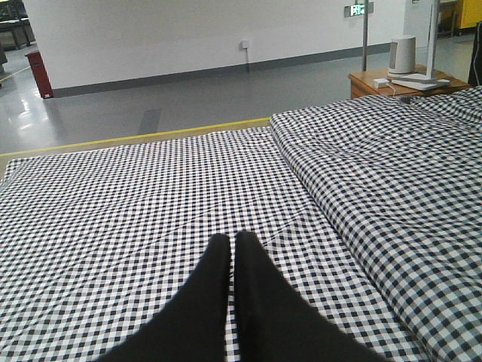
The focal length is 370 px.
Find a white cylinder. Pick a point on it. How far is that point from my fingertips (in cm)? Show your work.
Where the fingertips would meet: at (232, 258), depth ≈ 12.0 cm
White cylinder: at (402, 48), depth ≈ 184.5 cm
Ahead = object depth − fingertip depth = 184.5 − 12.0 = 172.5 cm
Right of the fingertips ≈ 84.0 cm
Down from the fingertips ≈ -60.3 cm
Straight-line distance = √(ahead² + right² + down²) = √(172.5² + 84.0² + (-60.3)²) = 201.1 cm
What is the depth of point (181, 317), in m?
0.07
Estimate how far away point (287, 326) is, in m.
0.07
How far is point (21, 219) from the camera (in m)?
1.08
